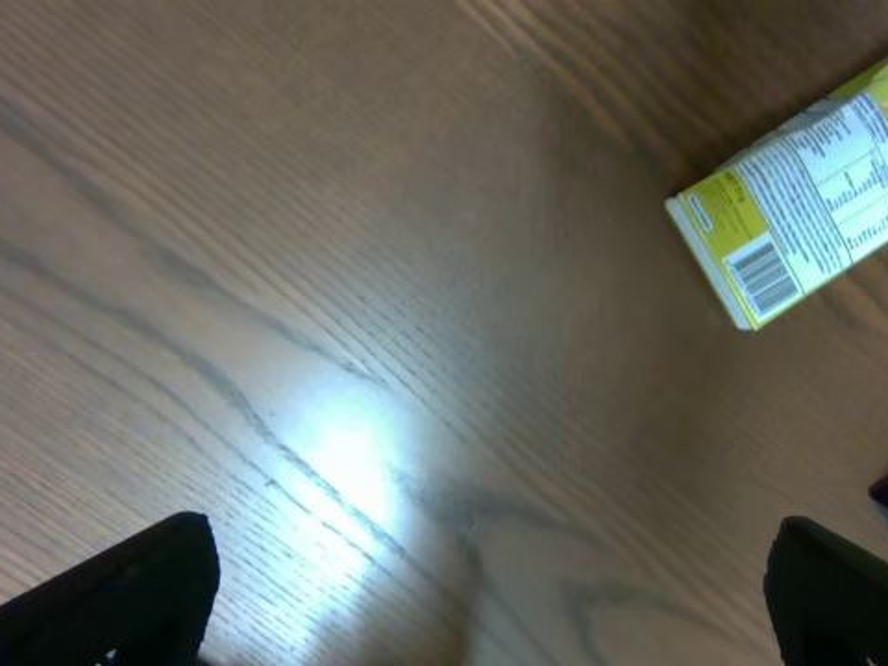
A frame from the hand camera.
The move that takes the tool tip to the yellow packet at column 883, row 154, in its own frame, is 19 centimeters right, 2 centimeters up and 23 centimeters forward.
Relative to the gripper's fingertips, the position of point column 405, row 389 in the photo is higher.
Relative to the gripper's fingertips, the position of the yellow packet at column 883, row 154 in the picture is higher.
